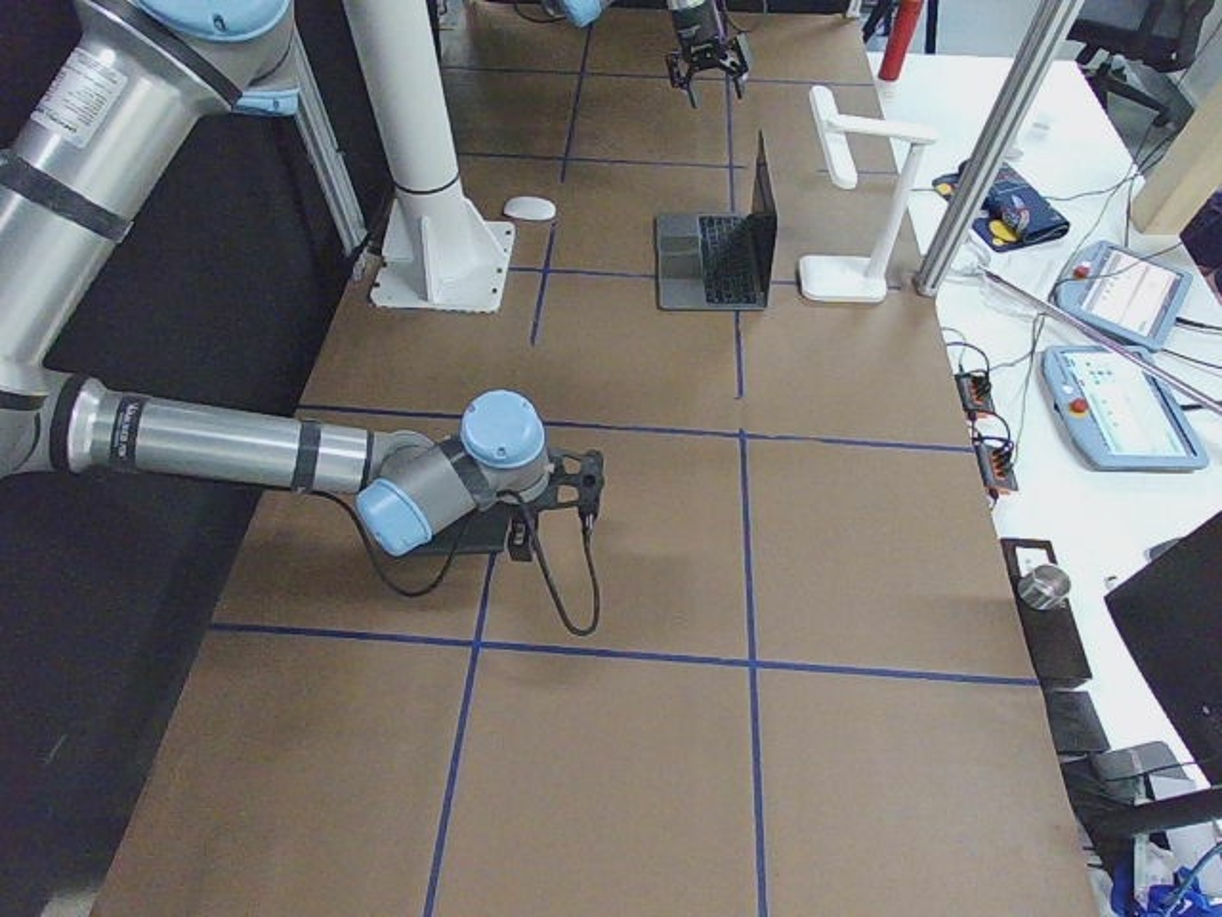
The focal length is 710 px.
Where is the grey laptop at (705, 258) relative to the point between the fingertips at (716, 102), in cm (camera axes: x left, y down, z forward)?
-0.7, 23.2, 20.3
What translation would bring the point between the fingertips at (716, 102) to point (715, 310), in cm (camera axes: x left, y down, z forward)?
-1.5, 35.7, 12.2
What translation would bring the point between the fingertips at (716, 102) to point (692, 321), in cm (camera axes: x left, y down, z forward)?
3.3, 38.2, 10.8
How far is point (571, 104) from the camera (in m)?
1.85
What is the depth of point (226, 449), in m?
0.71
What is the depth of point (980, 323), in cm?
154.8
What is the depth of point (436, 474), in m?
0.68
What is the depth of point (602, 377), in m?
1.31
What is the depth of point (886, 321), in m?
1.40
